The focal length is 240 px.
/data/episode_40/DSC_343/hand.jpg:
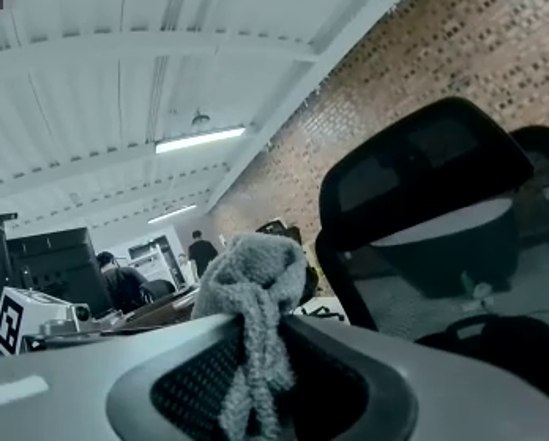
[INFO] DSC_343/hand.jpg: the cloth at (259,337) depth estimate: 10 cm
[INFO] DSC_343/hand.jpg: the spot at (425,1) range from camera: 137 cm
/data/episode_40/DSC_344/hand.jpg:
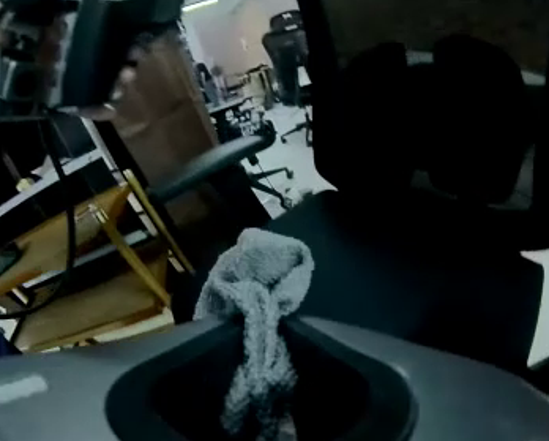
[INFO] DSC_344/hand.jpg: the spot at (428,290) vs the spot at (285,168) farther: The spot at (285,168)
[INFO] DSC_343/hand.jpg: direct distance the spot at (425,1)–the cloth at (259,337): 267 cm
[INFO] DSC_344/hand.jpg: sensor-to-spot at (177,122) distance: 62 cm
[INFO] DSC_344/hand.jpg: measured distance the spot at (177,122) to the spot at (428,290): 71 cm
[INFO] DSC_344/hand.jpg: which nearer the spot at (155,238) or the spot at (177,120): The spot at (177,120)
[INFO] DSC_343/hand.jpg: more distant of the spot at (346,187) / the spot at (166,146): The spot at (166,146)
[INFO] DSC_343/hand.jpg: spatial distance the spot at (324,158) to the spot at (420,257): 268 cm
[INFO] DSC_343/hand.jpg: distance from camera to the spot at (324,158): 291 cm
